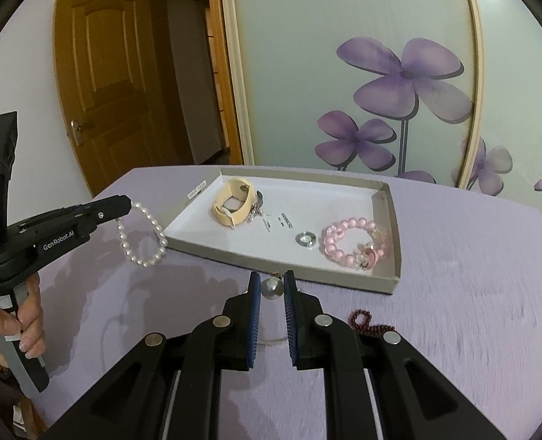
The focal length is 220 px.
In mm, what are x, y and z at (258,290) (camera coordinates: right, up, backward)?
(-6, -34, -105)

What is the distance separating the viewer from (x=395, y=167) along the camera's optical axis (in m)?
0.67

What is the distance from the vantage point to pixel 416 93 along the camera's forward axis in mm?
491

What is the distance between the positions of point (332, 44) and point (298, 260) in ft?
2.09

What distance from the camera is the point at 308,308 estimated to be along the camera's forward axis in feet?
0.29

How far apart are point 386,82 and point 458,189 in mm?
398

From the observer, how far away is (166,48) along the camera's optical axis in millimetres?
1261

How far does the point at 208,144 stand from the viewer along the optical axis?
2.35m

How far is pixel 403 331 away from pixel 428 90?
2.275ft

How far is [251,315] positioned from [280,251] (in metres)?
0.17

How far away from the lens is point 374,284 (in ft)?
0.61

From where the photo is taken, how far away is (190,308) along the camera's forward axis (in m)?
0.20

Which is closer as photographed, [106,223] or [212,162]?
[106,223]

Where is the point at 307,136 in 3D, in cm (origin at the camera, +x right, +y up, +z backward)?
(12.2, 28.1, -71.0)

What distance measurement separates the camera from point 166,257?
0.866 feet

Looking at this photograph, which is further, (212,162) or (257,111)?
(212,162)

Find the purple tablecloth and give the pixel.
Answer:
(471, 295)

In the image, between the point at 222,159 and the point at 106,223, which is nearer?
the point at 106,223

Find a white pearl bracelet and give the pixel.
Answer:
(141,236)
